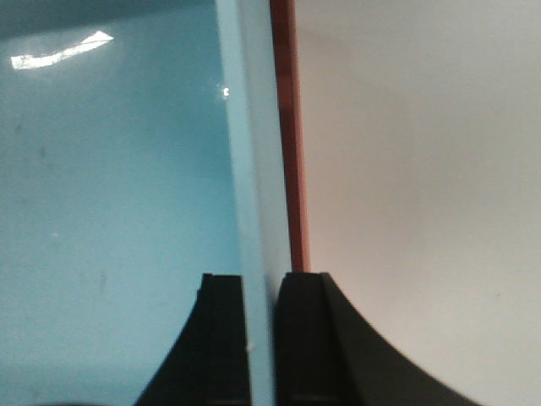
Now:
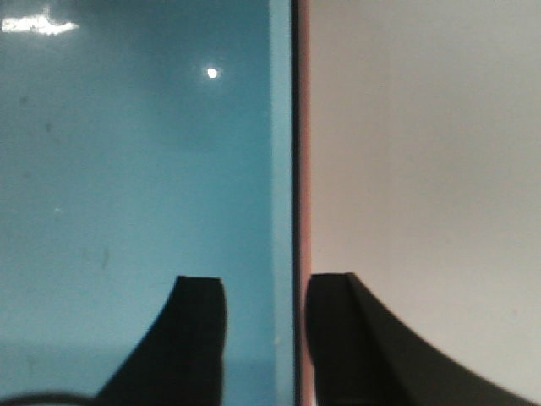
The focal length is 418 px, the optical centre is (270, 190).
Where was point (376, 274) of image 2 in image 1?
[380, 268]
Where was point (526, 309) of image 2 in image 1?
[506, 290]
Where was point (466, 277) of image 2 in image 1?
[453, 266]
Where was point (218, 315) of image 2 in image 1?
on the gripper
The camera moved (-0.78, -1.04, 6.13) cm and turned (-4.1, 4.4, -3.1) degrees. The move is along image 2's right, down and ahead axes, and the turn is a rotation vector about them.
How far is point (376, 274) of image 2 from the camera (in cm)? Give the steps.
Match in image 1: (380, 268)
Lens distortion: small
With the camera's turn undone = (380, 268) rotated by (4.1, -4.4, 3.1) degrees = (342, 241)
Parallax in x = 342 − 376 = -34 px
Pixels from centre = 342 − 270 = 72 px
Depth = (focal length × move right − pixels from centre × move ahead) / parallax = (418 × (-0.78) − 72 × 6.13) / (-34) = (-326.04 − 441.36) / (-34) = -767.4 / (-34) = 22.6 cm
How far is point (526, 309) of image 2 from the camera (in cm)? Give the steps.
Match in image 1: (506, 290)
Lens distortion: small
With the camera's turn undone = (506, 290) rotated by (4.1, -4.4, 3.1) degrees = (458, 267)
Parallax in x = 458 − 526 = -68 px
Pixels from centre = 458 − 270 = 188 px
Depth = (focal length × move right − pixels from centre × move ahead) / parallax = (418 × (-0.78) − 188 × 6.13) / (-68) = (-326.04 − 1152.44) / (-68) = -1478.48 / (-68) = 21.7 cm
